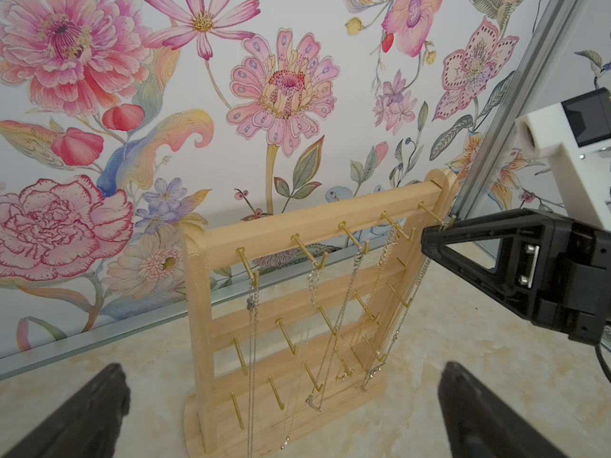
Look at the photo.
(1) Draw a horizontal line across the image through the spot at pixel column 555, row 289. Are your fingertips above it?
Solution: no
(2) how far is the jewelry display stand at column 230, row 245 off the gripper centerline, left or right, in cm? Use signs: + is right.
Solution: -3.4
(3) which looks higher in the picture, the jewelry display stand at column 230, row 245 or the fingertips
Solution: the jewelry display stand at column 230, row 245
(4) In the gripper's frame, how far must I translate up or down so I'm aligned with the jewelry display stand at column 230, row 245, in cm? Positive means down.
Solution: 2.5
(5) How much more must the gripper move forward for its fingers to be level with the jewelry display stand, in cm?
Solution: 10.5
